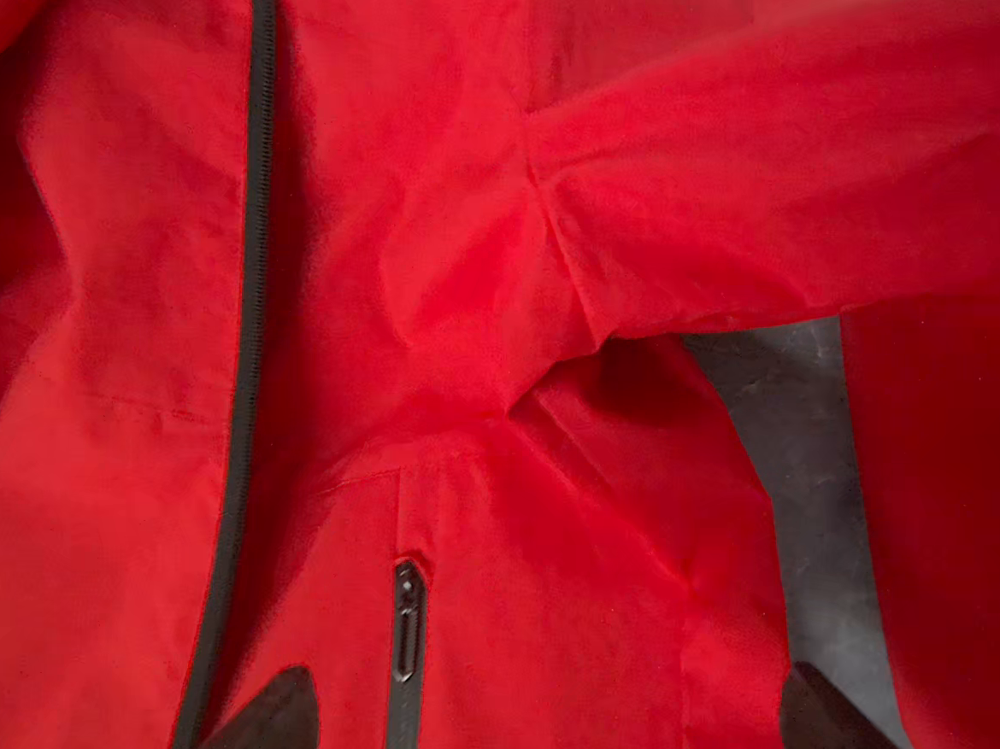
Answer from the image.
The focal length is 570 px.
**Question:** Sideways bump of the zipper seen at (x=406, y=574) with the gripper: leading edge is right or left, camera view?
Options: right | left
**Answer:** left

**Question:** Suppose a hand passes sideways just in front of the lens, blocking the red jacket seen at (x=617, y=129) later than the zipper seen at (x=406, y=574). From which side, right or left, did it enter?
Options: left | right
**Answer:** left

